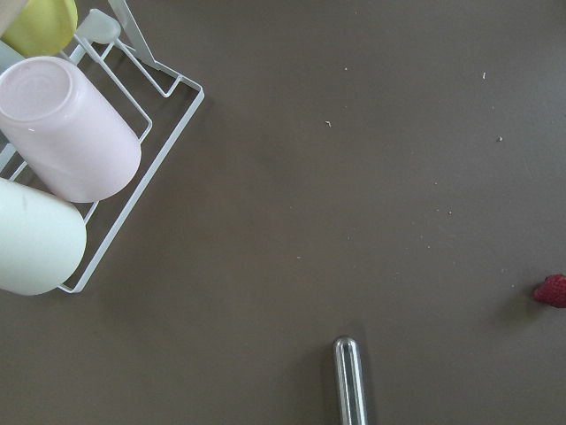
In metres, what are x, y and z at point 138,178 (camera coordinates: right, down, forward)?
(-0.140, -0.035, 0.397)

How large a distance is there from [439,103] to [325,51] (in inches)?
5.13

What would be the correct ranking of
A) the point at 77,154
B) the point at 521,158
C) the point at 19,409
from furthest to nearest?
1. the point at 521,158
2. the point at 19,409
3. the point at 77,154

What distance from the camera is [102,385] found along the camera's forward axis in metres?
0.36

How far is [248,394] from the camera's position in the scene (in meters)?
0.37

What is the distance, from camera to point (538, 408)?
37.5 cm

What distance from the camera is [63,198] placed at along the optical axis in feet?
0.99

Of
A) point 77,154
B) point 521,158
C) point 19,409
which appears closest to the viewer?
point 77,154

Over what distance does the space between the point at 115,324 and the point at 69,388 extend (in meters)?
0.07

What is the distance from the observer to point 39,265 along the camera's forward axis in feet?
0.89

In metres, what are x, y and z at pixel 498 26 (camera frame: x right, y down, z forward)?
(0.234, -0.206, 0.447)

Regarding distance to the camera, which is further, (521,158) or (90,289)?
(521,158)

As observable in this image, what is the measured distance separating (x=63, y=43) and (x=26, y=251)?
18.4cm

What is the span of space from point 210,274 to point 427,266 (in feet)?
0.68

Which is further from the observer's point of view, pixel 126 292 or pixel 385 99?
pixel 385 99

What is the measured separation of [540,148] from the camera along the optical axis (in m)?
0.42

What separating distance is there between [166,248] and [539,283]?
36.0cm

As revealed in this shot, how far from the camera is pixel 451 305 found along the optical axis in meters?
0.39

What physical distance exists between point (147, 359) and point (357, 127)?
299 millimetres

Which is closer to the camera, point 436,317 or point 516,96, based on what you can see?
point 436,317

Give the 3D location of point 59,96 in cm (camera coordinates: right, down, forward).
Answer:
(-13.4, -7.1, 24.6)

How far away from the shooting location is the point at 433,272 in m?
0.40

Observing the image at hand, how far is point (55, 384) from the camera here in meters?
0.36
